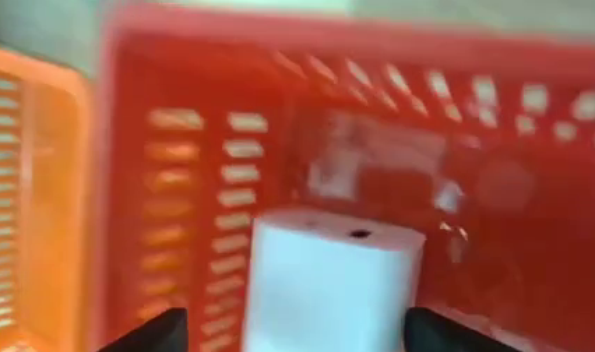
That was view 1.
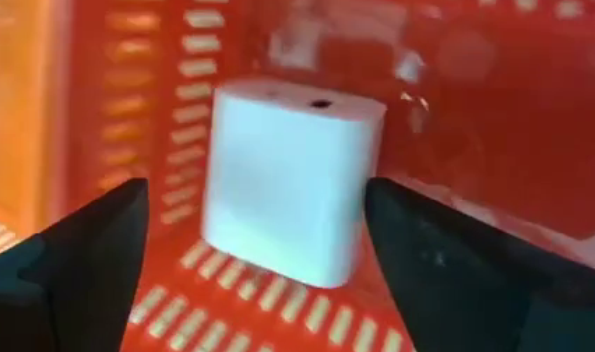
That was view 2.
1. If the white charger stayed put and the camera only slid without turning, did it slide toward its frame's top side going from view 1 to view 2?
no
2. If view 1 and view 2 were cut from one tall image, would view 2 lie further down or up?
down
